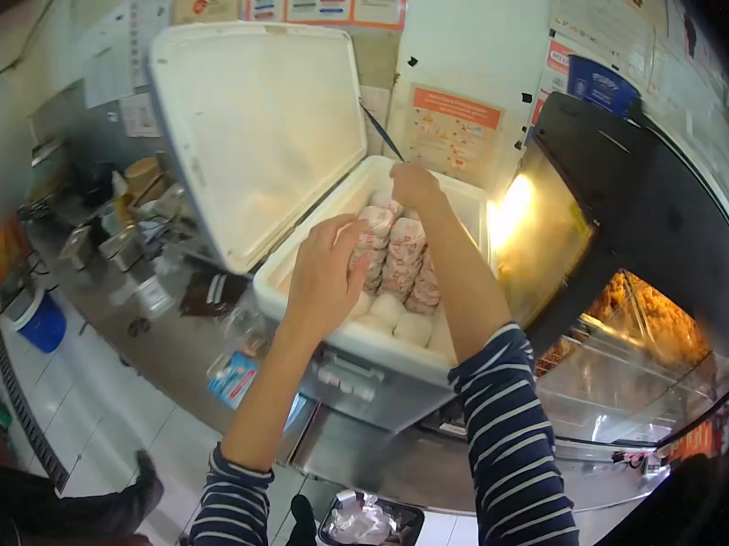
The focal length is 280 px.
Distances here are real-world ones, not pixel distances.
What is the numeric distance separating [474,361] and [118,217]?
109.0cm

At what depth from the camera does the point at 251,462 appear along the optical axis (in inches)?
9.14

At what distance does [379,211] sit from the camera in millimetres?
612

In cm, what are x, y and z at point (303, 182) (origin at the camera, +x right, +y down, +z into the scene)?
(-9.7, -14.7, 43.4)

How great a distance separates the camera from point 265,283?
336 millimetres

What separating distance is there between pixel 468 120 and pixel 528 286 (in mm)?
397

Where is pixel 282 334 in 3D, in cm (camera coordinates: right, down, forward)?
(-8.1, 6.2, 26.8)

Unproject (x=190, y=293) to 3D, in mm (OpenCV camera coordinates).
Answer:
(-481, 59, 674)

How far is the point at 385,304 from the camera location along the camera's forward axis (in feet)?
1.990

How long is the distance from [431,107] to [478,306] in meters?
0.501

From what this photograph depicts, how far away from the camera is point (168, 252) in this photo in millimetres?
782

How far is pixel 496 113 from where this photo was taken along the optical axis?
0.515 metres

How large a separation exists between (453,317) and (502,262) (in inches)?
8.77

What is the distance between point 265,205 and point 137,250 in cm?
68.3

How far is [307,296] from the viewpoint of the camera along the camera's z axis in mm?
275

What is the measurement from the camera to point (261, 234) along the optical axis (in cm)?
35.9

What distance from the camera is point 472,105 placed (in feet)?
1.721

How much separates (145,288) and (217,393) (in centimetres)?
42.0
